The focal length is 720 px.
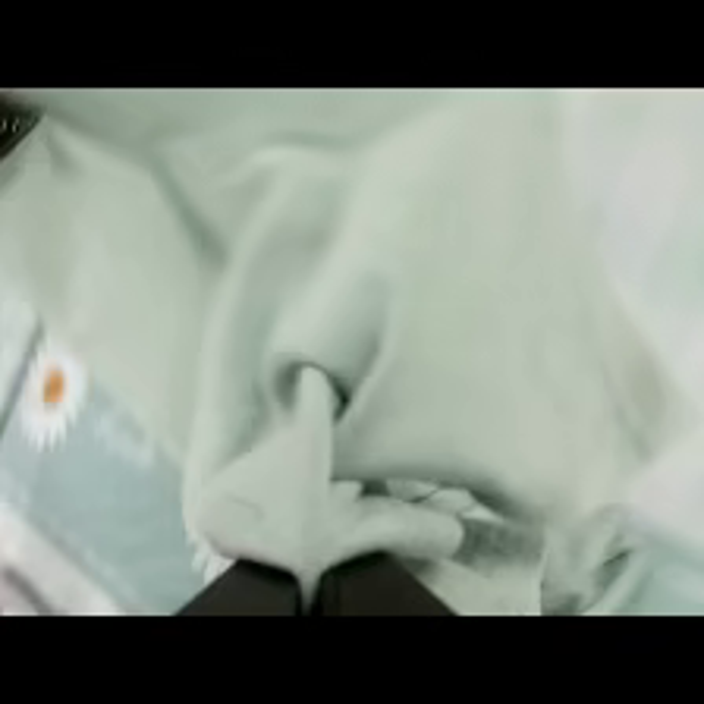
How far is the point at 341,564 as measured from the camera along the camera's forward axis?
0.518 ft

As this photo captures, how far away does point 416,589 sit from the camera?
0.143 m

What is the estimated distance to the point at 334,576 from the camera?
0.506 feet

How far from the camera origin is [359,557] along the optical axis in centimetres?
15.9
